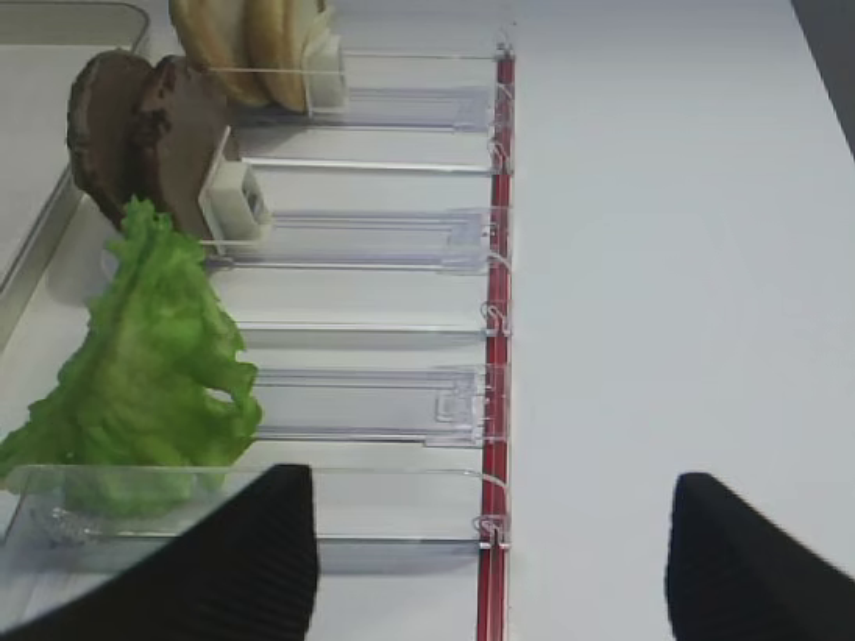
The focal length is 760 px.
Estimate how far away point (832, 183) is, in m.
0.437
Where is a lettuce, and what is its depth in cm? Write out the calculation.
Pixel: (153, 390)
Endpoints: (82, 344), (253, 435)
Size in the image = √((253 - 82)² + (435 - 344)²) = 194 px
Actual size ≈ 7.0 cm
Depth = focal length × actual size / size in the image = 760 × 7.0 / 194 = 27.4 cm
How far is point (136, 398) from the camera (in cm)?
28.4
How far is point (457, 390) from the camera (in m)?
0.347
